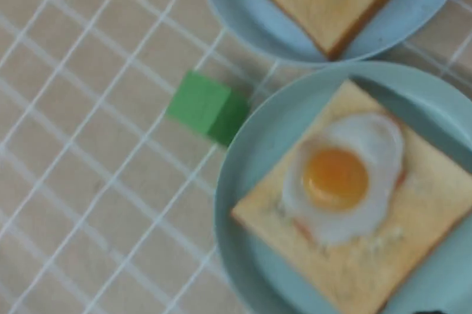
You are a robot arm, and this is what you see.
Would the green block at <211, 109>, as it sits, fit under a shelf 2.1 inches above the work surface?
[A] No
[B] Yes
B
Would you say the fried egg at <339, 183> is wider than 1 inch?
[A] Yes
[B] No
A
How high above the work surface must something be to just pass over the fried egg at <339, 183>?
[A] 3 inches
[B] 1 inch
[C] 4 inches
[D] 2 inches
B
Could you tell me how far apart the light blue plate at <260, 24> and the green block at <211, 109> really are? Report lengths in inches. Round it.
3 inches.
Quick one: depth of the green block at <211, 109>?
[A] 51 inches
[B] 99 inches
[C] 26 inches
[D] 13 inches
D
